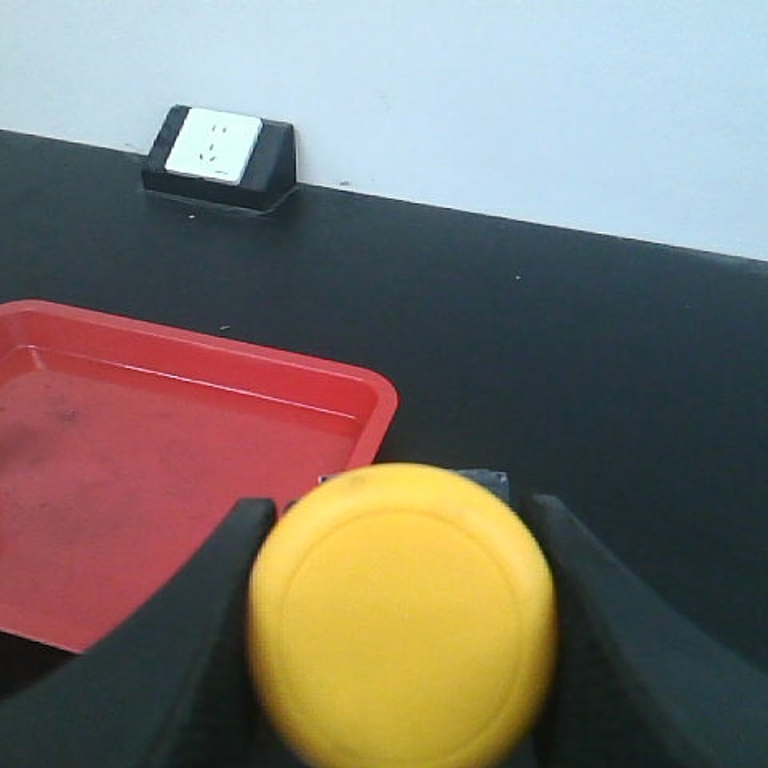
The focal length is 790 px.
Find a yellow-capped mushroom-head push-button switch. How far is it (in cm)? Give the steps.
Pixel: (402, 631)
Opposite edges: (250, 616), (554, 616)
Size in the image = 554 - 250 = 304 px
True size ~ 3.4 cm
Depth = focal length * true size / size in the image = 790 * 3.4 / 304 = 8.8 cm
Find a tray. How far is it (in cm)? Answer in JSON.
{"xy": [128, 431], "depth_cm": 55.0}
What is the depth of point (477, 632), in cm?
8.0
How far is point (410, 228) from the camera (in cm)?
83.6
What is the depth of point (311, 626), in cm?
8.1
